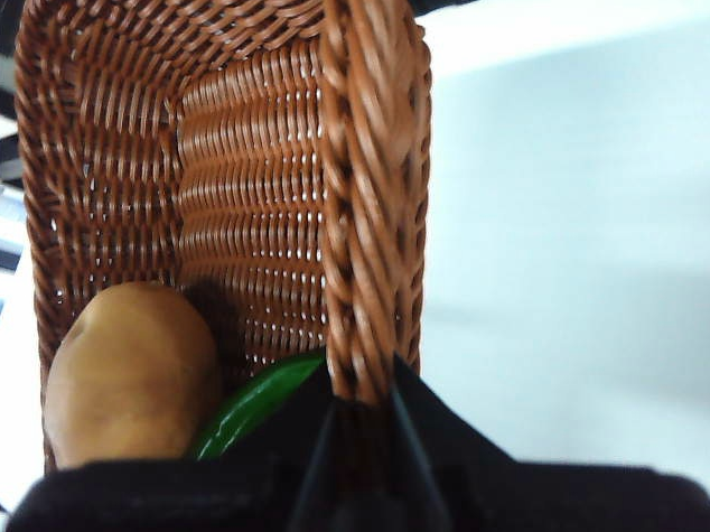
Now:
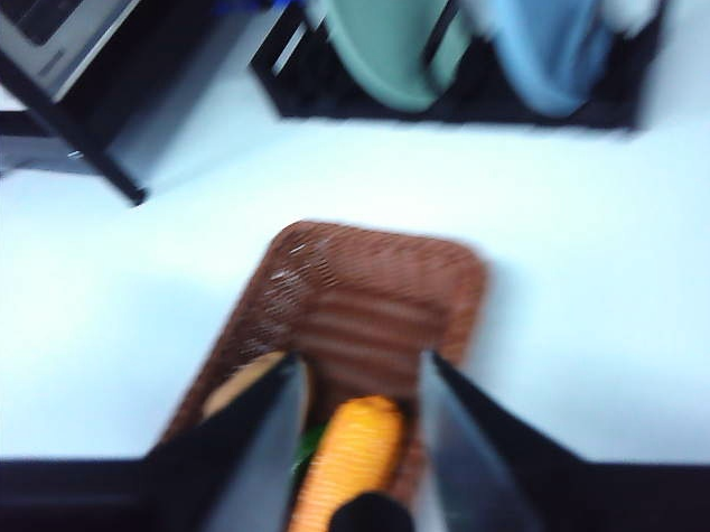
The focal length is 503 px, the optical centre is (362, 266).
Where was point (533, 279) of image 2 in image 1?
[638, 169]
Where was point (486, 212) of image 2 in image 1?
[560, 92]
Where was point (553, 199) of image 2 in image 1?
[651, 49]
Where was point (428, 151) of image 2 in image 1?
[472, 33]
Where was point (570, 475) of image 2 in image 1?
on the gripper
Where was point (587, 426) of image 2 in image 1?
out of view
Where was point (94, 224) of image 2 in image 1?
hidden
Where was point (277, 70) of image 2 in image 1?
out of view
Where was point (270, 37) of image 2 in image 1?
out of view
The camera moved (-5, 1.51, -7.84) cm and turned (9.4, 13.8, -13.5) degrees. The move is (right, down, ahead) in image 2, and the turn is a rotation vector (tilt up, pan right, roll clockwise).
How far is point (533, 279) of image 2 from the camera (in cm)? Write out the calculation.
Match in image 1: (638, 169)
Lens distortion: small
Corrected for the turn = (638, 169) rotated by (-9.4, -13.8, 13.5) degrees = (499, 304)
Disparity in x = 499 − 533 = -34 px
Pixels from centre = 499 − 362 = 137 px
Depth = (focal length × move right − pixels from centre × move ahead) / disparity = (503 × (-5) − 137 × (-7.84)) / (-34) = (-2515 − (-1074.08)) / (-34) = -1440.92 / (-34) = 42.4 cm
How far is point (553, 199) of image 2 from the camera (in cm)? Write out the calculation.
Match in image 1: (651, 49)
Lens distortion: small
Corrected for the turn = (651, 49) rotated by (-9.4, -13.8, 13.5) degrees = (526, 206)
Disparity in x = 526 − 553 = -27 px
Pixels from centre = 526 − 362 = 164 px
Depth = (focal length × move right − pixels from centre × move ahead) / disparity = (503 × (-5) − 164 × (-7.84)) / (-27) = (-2515 − (-1285.76)) / (-27) = -1229.24 / (-27) = 45.5 cm
